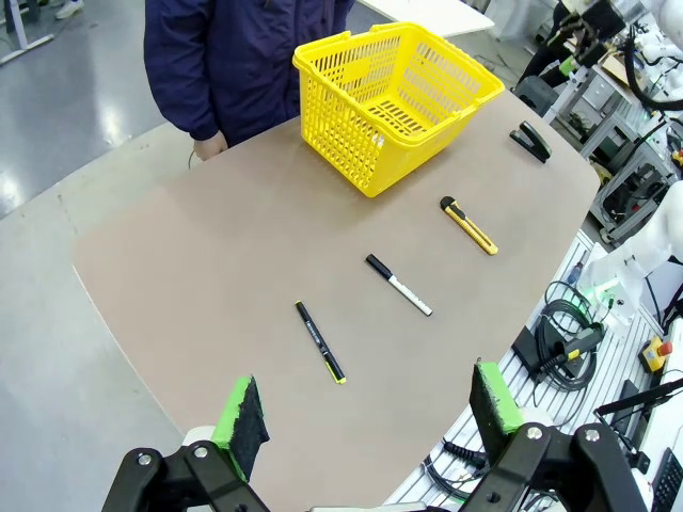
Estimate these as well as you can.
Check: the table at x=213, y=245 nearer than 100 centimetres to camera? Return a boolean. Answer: True
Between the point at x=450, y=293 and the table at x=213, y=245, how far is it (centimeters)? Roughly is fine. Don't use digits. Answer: Thirty-nine centimetres
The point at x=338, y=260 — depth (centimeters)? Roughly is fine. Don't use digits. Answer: Sixty-one centimetres
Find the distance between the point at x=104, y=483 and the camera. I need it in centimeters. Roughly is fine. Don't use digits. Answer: One hundred one centimetres
